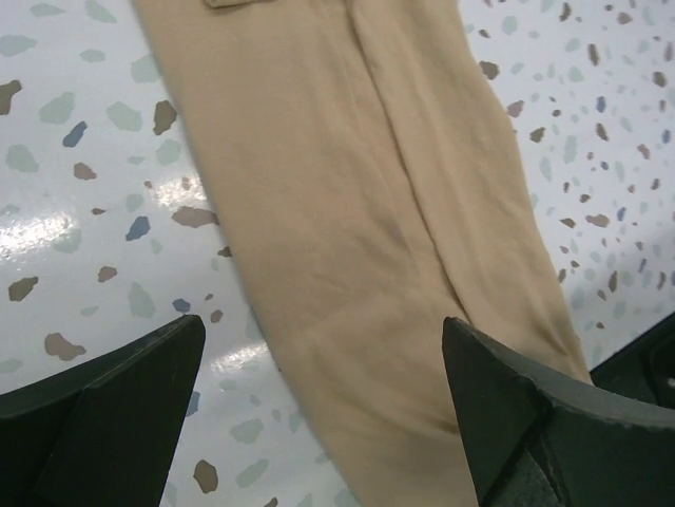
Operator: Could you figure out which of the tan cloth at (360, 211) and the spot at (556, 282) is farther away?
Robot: The spot at (556, 282).
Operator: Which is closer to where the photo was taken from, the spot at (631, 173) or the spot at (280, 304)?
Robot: The spot at (280, 304).
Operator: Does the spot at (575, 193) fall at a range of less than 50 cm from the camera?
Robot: Yes.
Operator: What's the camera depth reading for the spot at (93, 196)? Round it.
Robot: Roughly 22 cm.
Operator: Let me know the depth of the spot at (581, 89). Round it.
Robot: Roughly 37 cm.
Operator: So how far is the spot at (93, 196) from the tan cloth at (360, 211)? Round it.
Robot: Roughly 16 cm.
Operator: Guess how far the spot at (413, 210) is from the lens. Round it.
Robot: Roughly 29 cm.
